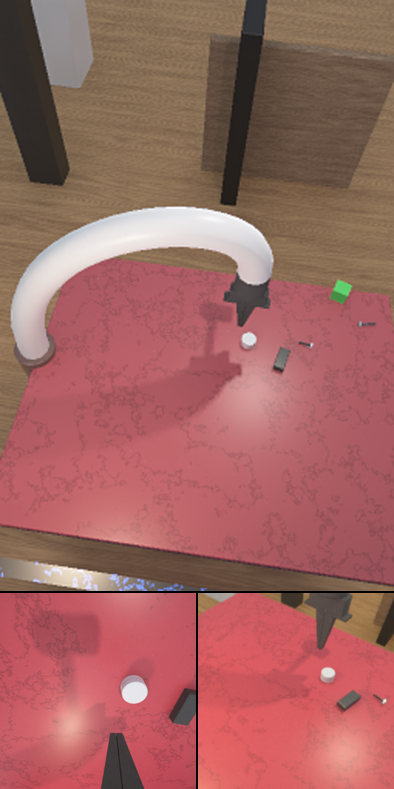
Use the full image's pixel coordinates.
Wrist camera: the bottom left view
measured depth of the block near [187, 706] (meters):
0.21
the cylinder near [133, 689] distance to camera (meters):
0.19
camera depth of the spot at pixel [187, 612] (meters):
0.17
